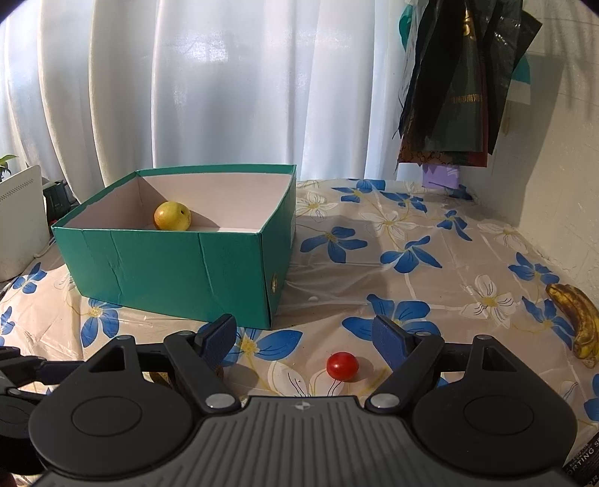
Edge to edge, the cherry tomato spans 0.029 m.
